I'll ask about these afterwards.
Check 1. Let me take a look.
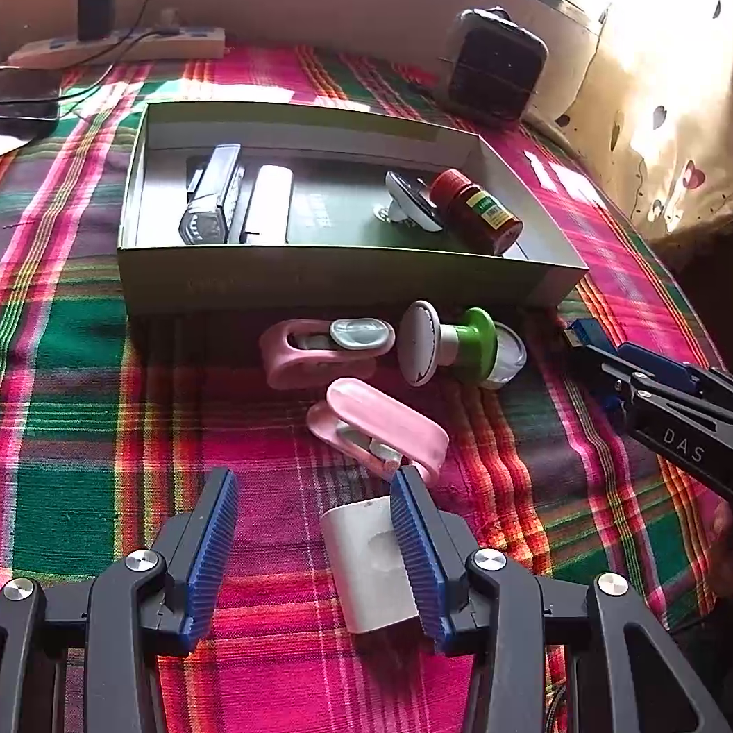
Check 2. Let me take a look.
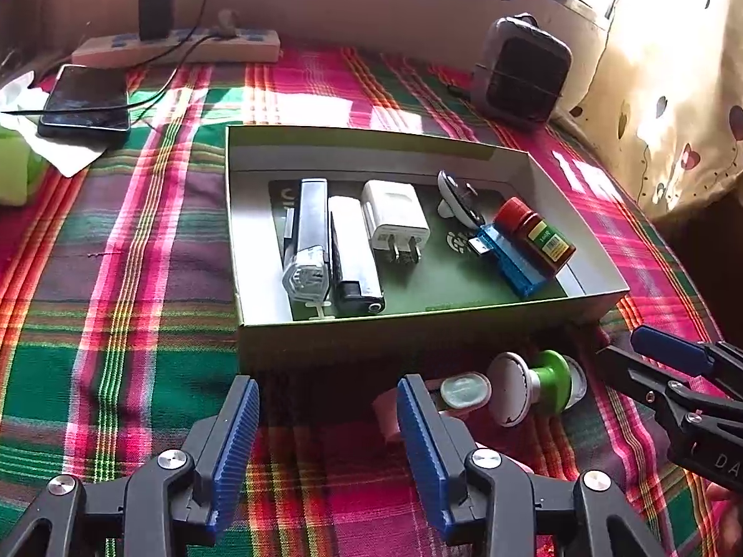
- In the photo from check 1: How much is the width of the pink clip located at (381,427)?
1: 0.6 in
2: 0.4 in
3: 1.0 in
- 3: 1.0 in
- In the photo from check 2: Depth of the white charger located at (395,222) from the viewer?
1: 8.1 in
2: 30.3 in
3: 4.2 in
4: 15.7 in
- 1: 8.1 in
